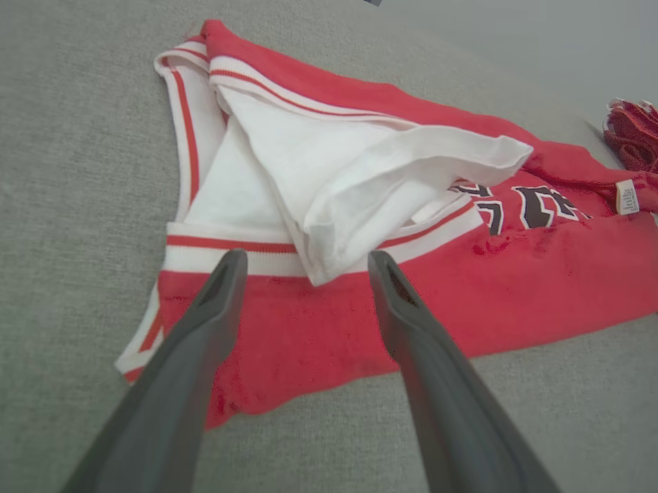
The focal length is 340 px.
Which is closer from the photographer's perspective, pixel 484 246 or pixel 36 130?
pixel 36 130

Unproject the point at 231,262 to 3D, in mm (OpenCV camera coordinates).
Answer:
(-27, 4, 91)

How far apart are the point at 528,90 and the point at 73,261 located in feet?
1.541

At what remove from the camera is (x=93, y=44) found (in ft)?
0.499

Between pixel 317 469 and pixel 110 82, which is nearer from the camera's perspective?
pixel 317 469

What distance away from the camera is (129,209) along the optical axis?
128mm

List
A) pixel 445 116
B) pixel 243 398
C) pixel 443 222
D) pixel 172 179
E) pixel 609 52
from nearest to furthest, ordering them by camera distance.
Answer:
pixel 243 398 < pixel 172 179 < pixel 443 222 < pixel 445 116 < pixel 609 52

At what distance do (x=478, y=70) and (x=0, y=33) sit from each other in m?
0.386

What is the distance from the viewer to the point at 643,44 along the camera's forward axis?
0.706 m

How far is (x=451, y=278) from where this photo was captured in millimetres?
173

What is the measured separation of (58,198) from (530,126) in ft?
1.232

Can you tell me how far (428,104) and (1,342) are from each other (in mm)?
247

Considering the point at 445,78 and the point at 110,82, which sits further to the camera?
the point at 445,78

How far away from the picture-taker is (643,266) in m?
0.241

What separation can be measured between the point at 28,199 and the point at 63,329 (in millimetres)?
49

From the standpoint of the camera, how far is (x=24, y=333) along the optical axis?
10.0cm

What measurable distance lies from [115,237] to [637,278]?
320 mm

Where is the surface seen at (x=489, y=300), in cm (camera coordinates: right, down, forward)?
(8.5, 2.8, 17.9)

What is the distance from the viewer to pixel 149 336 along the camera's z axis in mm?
112

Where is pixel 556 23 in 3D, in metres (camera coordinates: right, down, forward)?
(0.469, -0.460, 0.665)

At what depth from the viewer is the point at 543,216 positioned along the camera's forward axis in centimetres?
21.9

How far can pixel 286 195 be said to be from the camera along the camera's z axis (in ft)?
0.431

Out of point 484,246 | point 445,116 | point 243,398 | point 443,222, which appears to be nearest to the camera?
point 243,398
